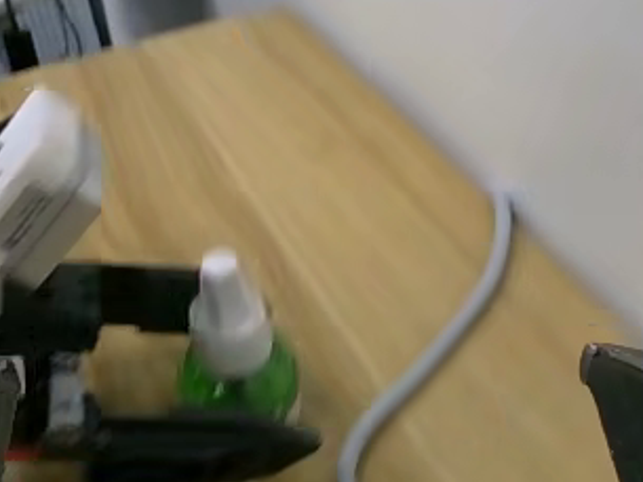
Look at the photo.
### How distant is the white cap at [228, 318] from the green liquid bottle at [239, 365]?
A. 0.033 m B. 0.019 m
B. 0.019 m

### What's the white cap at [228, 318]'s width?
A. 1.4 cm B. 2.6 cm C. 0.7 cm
B. 2.6 cm

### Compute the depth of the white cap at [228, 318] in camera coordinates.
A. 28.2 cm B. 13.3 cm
A. 28.2 cm

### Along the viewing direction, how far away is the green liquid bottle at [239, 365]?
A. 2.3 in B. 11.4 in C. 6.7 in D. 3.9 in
B. 11.4 in

